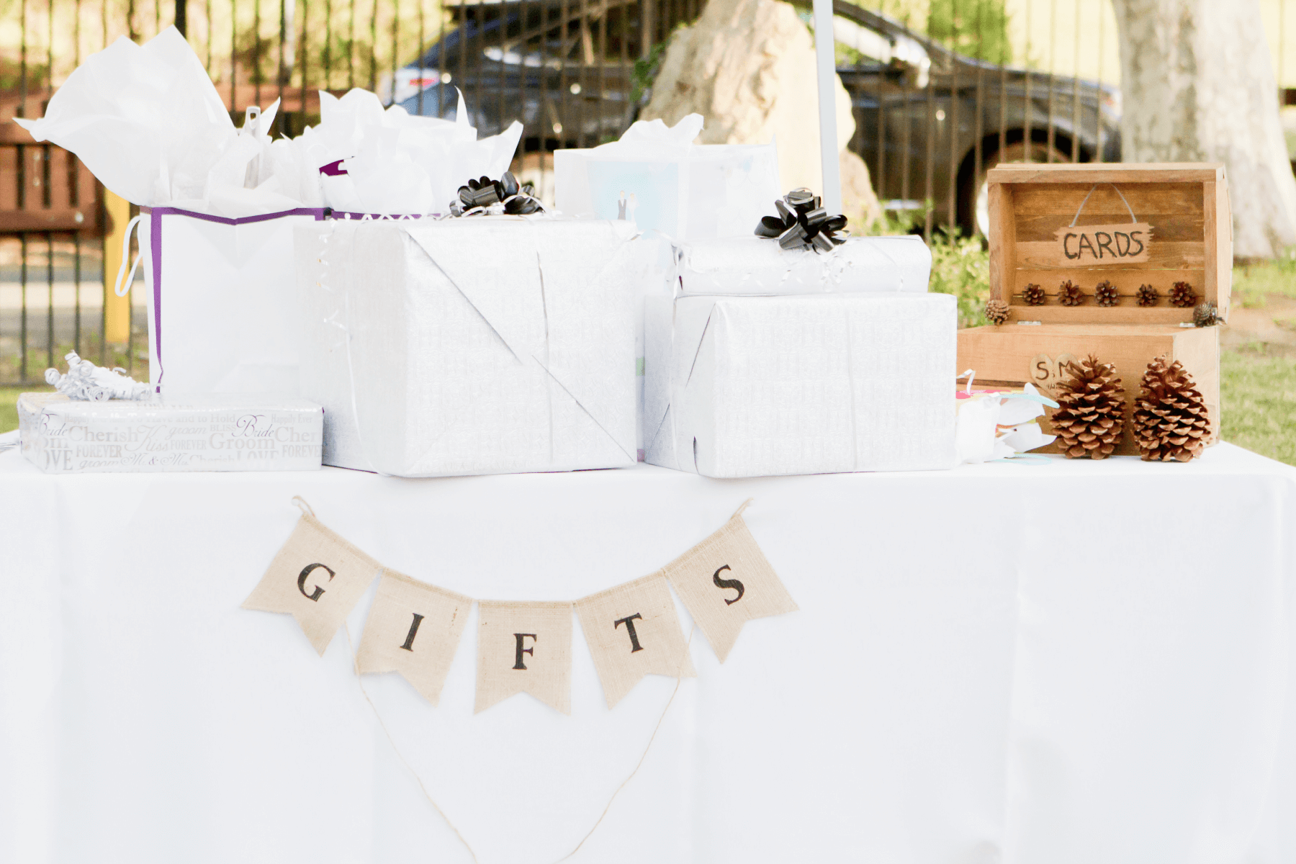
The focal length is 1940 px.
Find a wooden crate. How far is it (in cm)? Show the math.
Pixel: (1101, 342)
Edge pixels: (959, 350), (1218, 366)
Size in pixels = √((1218 - 959)² + (366 - 350)²) = 259 px
Physical size ≈ 37.8 cm
Depth = focal length × physical size / size in pixels = 1940 × 37.8 / 259 = 283.1 cm
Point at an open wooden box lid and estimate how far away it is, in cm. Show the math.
Pixel: (1109, 238)
Edge pixels: (991, 238), (1231, 236)
Size in pixels = √((1231 - 991)² + (238 - 236)²) = 240 px
Physical size ≈ 37.9 cm
Depth = focal length × physical size / size in pixels = 1940 × 37.9 / 240 = 306.4 cm
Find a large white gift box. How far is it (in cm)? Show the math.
Pixel: (474, 341)
Edge pixels: (304, 341), (635, 343)
Size in pixels = √((635 - 304)² + (343 - 341)²) = 331 px
Physical size ≈ 40.9 cm
Depth = focal length × physical size / size in pixels = 1940 × 40.9 / 331 = 239.7 cm
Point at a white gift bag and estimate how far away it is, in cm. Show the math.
Pixel: (670, 181)
Edge pixels: (554, 176), (777, 186)
Size in pixels = √((777 - 554)² + (186 - 176)²) = 223 px
Physical size ≈ 31.2 cm
Depth = focal length × physical size / size in pixels = 1940 × 31.2 / 223 = 271.4 cm
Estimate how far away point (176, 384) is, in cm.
260.6
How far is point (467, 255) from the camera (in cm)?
234.6
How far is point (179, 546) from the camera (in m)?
2.429
